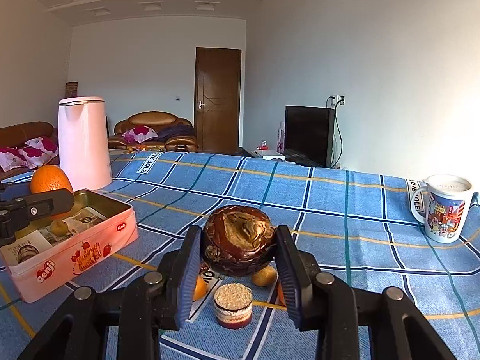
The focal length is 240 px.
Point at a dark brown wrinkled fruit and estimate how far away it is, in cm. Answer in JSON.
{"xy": [236, 238], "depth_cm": 10.7}
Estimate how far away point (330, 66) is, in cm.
174.4
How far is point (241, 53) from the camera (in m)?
4.31
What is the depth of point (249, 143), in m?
4.28
